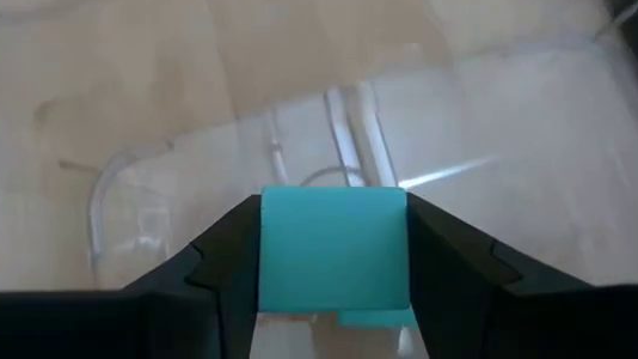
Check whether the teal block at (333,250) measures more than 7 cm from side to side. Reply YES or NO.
NO
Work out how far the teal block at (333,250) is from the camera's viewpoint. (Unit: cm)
8.9 cm
